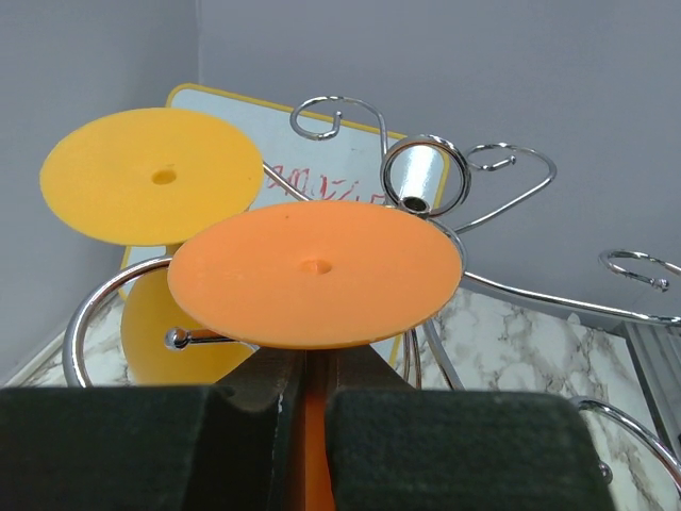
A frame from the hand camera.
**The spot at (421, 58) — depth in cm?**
I'd estimate 53.7 centimeters.

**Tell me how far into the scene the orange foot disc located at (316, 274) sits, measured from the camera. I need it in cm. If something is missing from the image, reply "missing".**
10.7 centimeters from the camera.

